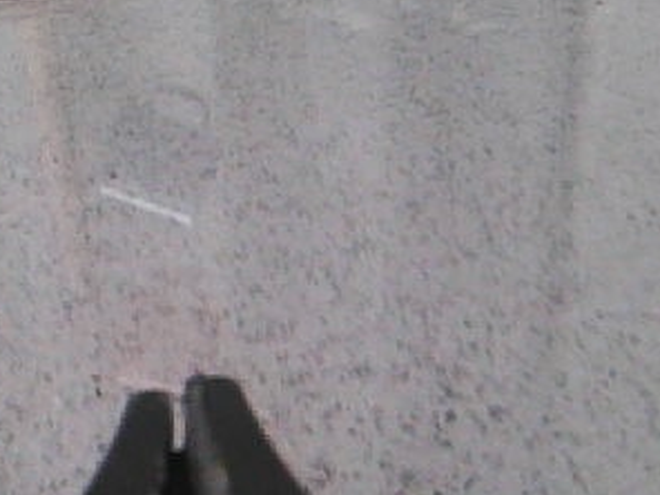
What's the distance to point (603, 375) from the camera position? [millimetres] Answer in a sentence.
Point (603, 375) is at a depth of 277 millimetres.

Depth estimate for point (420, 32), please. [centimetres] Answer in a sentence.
Measured from the camera, point (420, 32) is 49.8 centimetres away.

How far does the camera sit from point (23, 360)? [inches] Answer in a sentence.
The camera is separated from point (23, 360) by 10.9 inches.

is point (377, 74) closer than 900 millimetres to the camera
yep

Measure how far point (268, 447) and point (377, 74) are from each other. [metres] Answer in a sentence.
As the crow flies, point (268, 447) to point (377, 74) is 0.365 metres.

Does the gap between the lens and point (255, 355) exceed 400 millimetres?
nope

